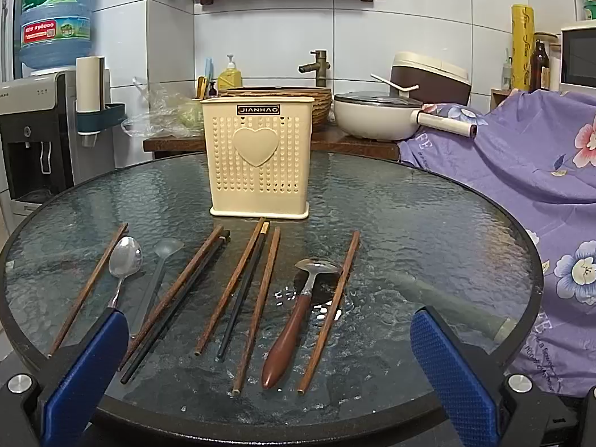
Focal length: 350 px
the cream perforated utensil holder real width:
13.2 centimetres.
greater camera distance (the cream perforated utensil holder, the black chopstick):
The cream perforated utensil holder.
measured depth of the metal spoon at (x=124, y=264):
33.3 centimetres.
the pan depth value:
92.9 centimetres.
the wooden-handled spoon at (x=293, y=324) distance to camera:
24.7 centimetres.
